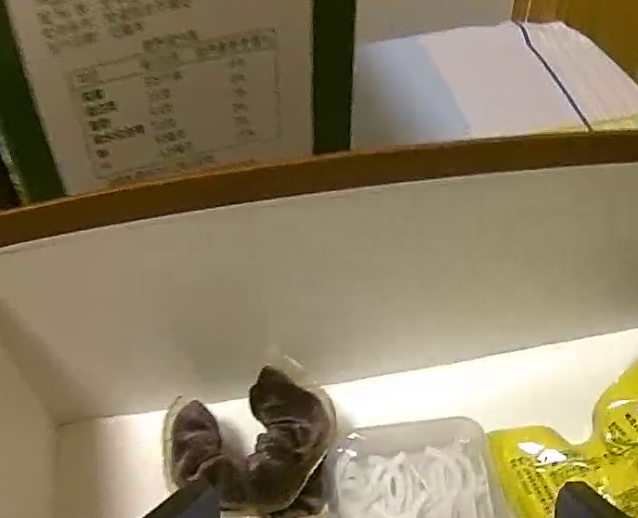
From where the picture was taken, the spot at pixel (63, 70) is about 203 mm away.
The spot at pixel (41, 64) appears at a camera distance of 199 mm.
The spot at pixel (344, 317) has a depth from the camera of 241 mm.
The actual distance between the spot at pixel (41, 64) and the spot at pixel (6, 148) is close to 36 mm.
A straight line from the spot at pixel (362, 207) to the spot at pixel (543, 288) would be 88 mm long.
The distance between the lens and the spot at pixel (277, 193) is 195 mm.
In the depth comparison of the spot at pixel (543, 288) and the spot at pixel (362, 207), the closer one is the spot at pixel (362, 207).
